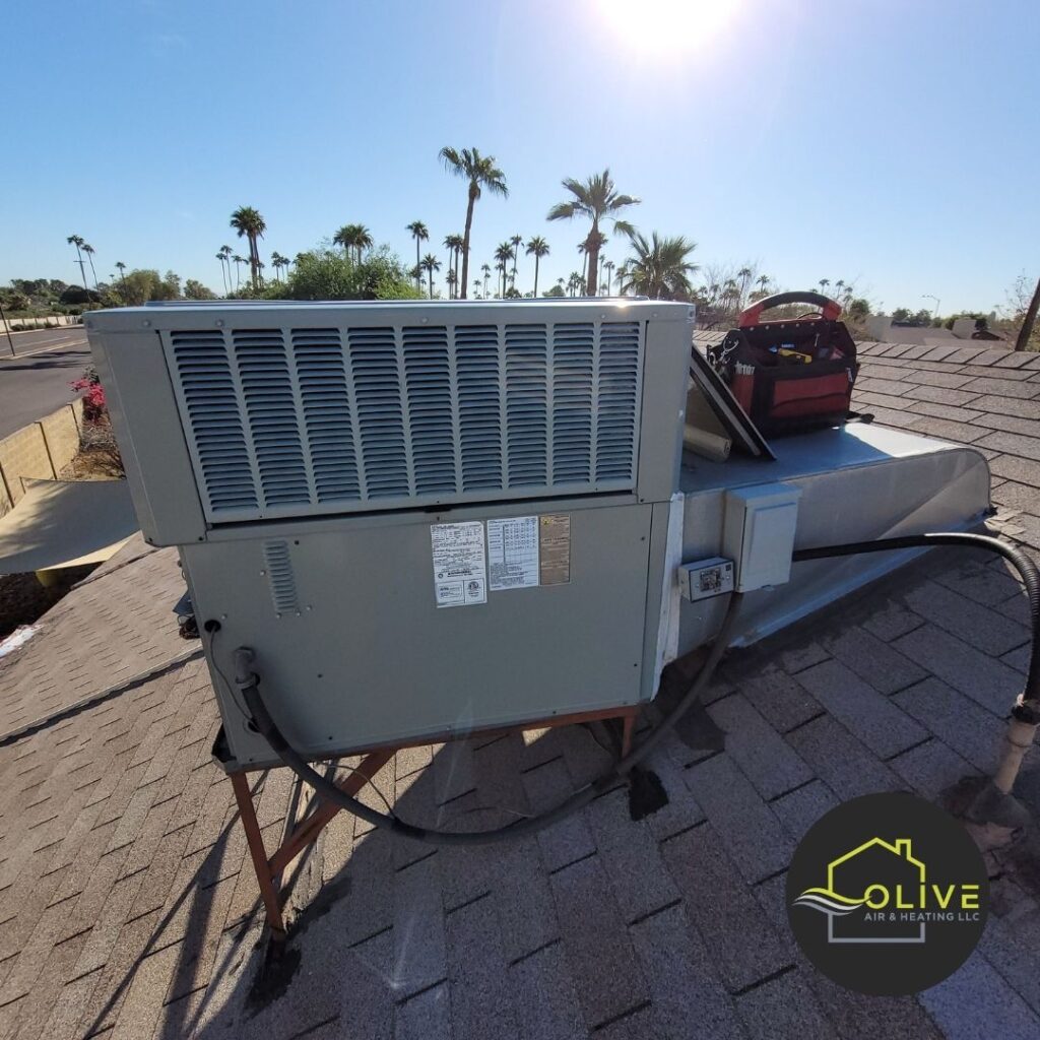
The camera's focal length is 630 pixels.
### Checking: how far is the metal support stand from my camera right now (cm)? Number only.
148.2

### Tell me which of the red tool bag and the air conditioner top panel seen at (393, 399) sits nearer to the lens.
air conditioner top panel

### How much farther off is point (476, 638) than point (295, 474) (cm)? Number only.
18.9

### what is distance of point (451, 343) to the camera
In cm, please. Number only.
113.2

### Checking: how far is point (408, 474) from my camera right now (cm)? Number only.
118.9

